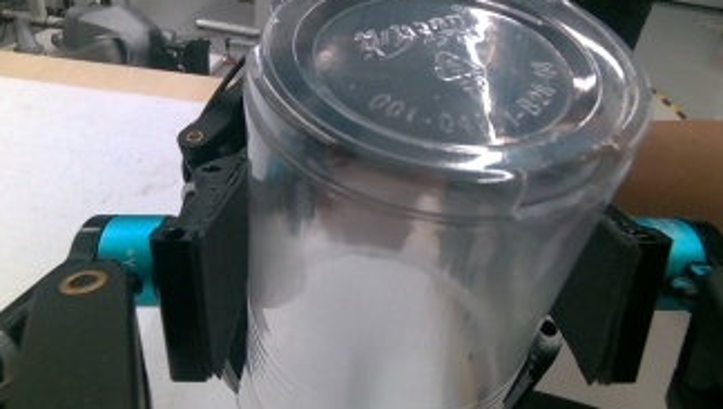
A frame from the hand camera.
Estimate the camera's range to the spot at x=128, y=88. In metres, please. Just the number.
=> 0.513
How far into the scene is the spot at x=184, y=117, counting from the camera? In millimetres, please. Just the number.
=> 469
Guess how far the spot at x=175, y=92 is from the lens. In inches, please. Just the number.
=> 20.4
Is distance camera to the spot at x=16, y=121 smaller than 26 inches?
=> yes
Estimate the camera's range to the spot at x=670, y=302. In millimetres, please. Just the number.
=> 81
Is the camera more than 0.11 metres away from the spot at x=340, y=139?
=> no
